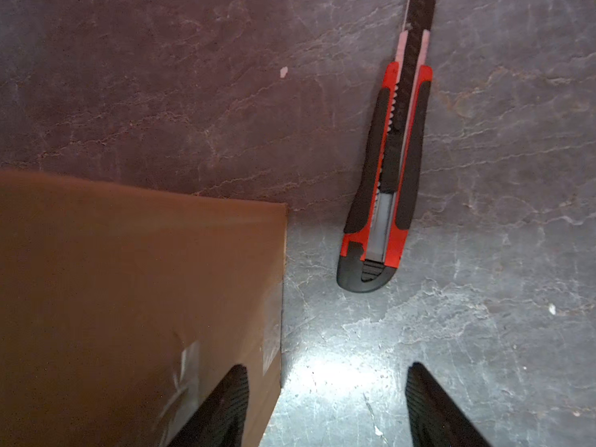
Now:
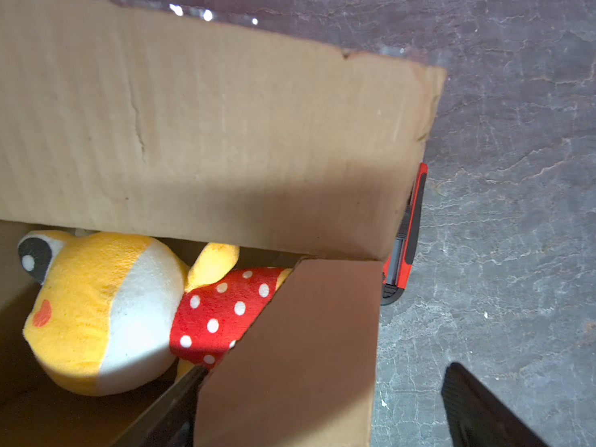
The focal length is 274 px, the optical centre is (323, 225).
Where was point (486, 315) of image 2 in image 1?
[553, 310]
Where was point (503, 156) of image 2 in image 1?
[584, 33]
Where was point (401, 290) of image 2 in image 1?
[391, 270]
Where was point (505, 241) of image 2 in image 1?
[591, 183]
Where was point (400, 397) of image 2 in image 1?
[404, 425]
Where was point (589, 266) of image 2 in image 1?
out of view
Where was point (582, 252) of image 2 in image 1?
out of view
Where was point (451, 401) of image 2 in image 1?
on the gripper
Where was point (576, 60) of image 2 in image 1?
out of view
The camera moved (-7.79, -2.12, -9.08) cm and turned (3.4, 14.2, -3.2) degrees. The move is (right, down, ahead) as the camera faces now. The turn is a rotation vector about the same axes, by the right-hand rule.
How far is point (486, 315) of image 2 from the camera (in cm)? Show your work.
Match in image 1: (553, 310)
Lens distortion: small
Without the rotation = (553, 310) rotated by (-3.4, -14.2, 3.2) degrees = (454, 323)
Disparity in x = 454 - 486 = -32 px
Pixels from centre = 454 - 323 = 131 px
Depth = (focal length * move right - pixels from centre * move ahead) / disparity = (274 * (-7.79) - 131 * (-9.08)) / (-32) = (-2134.46 - (-1189.48)) / (-32) = -944.98 / (-32) = 29.5 cm
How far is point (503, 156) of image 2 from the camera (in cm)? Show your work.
Match in image 1: (584, 33)
Lens distortion: small, but non-square pixels can throw off triangulation
Depth: about 30.1 cm
